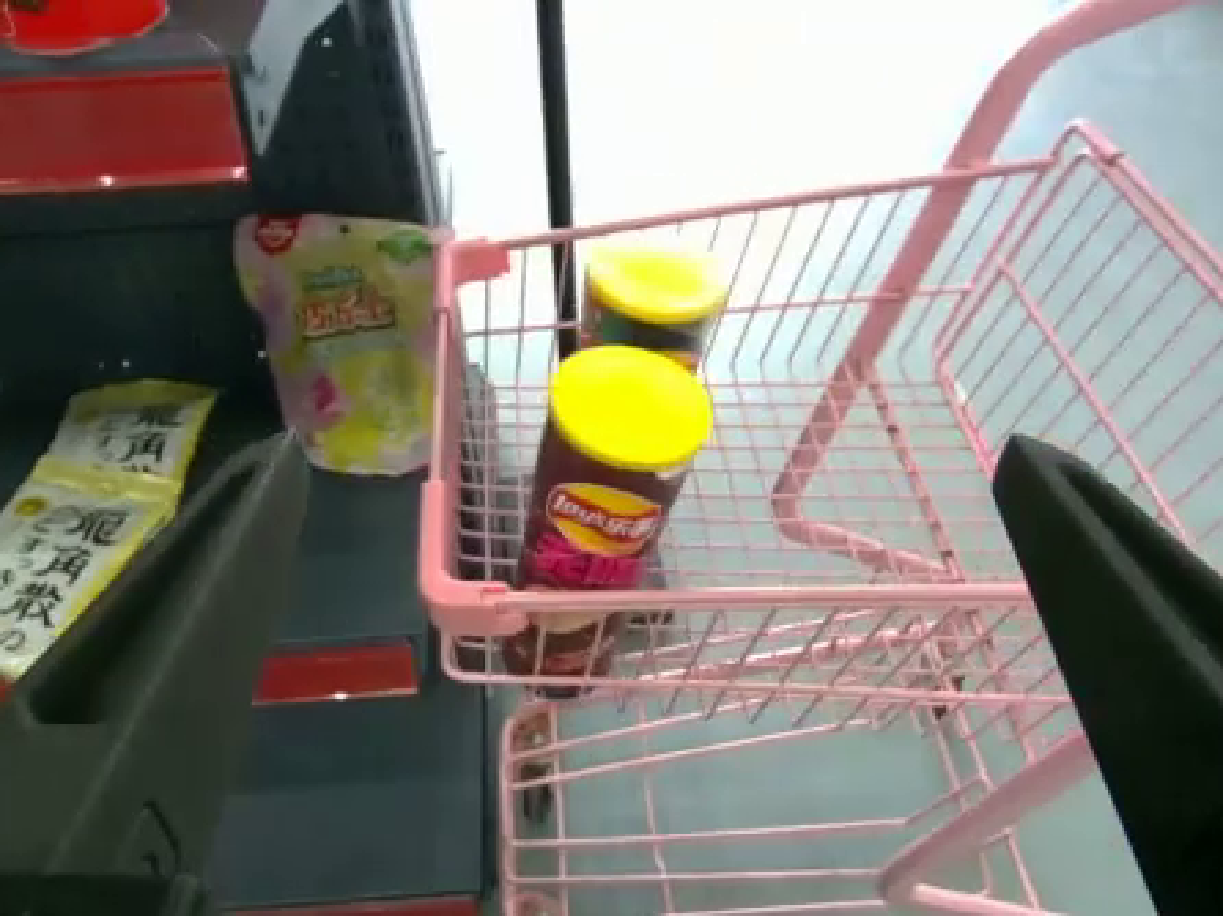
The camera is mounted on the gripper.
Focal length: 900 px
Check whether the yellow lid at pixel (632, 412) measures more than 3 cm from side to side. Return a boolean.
true

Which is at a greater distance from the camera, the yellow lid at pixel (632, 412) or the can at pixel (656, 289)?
the can

